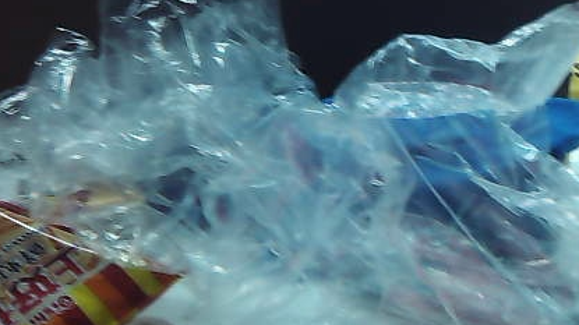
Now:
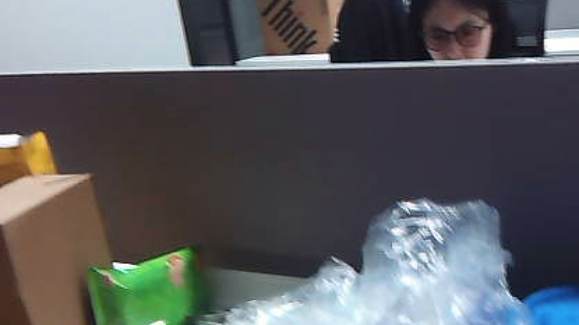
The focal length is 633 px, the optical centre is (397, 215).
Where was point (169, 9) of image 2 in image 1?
out of view
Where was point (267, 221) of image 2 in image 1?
out of view
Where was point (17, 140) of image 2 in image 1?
out of view
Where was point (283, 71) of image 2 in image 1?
out of view
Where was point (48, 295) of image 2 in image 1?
out of view
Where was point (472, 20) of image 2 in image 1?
out of view
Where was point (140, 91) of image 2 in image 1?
out of view
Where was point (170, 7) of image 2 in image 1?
out of view
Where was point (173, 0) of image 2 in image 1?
out of view
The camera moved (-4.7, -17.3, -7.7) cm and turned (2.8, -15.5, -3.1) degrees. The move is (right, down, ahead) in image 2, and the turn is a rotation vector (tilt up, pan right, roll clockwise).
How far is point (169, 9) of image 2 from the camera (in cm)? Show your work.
Same point in image 1: out of view, so can't triangulate
Estimated depth: about 331.4 cm
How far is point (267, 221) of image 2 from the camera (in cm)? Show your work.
Same point in image 1: out of view, so can't triangulate
Estimated depth: about 90.0 cm
